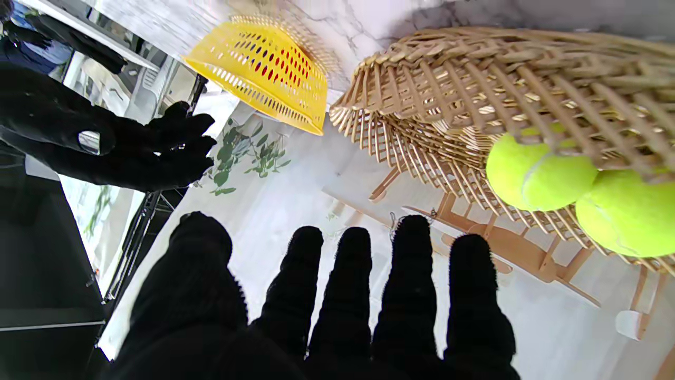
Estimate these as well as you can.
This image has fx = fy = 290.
<question>Depth order question: does the surface at 402,282 come after the surface at 544,254 going away from the camera? Answer yes or no.</question>
<answer>no</answer>
<question>How far do you reckon the surface at 19,191 is from the surface at 633,322 (metres)? Round it.</question>
<answer>6.31 m</answer>
<question>Can you tell me whether the surface at 391,241 or the surface at 19,191 is closer to the camera?</question>
<answer>the surface at 391,241</answer>
<question>Find the depth of the surface at 420,85. I need it in metres. Round it.</question>
<answer>0.16 m</answer>
